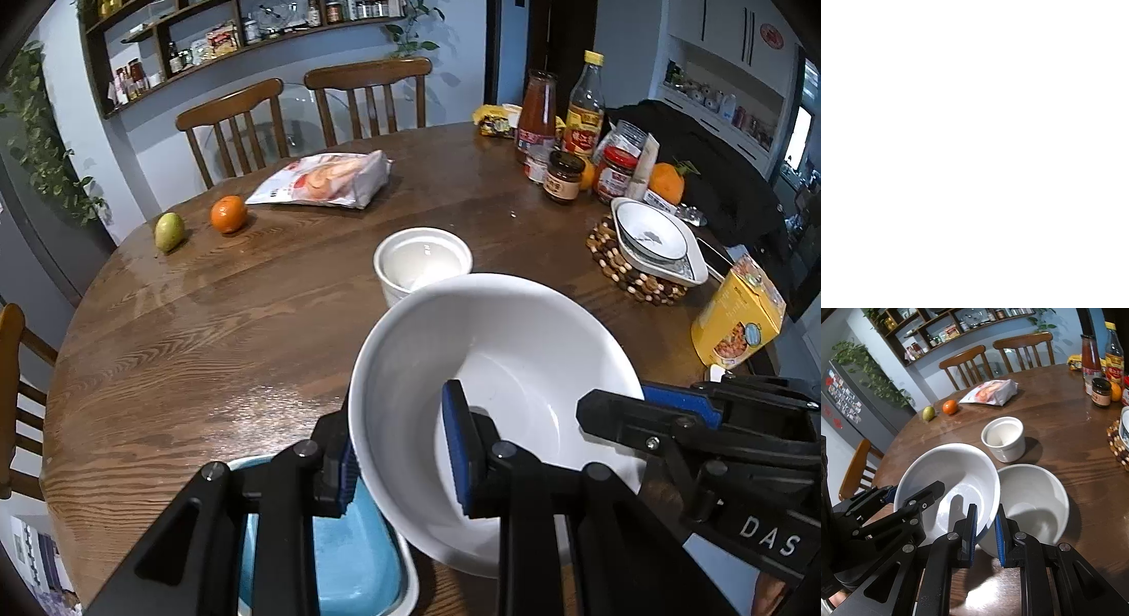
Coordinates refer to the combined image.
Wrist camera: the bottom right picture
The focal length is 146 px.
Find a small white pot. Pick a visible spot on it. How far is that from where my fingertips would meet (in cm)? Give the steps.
Where the fingertips would meet: at (985, 510), depth ≈ 12.9 cm
Small white pot: at (1004, 438), depth ≈ 32.1 cm
Ahead = object depth − fingertip depth = 32.1 − 12.9 = 19.2 cm
Right of the fingertips ≈ 4.4 cm
Down from the fingertips ≈ -10.8 cm
Distance = √(ahead² + right² + down²) = √(19.2² + 4.4² + (-10.8)²) = 22.5 cm
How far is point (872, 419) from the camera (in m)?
1.011
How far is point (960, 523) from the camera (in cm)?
9.4
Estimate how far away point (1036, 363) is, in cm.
81.9
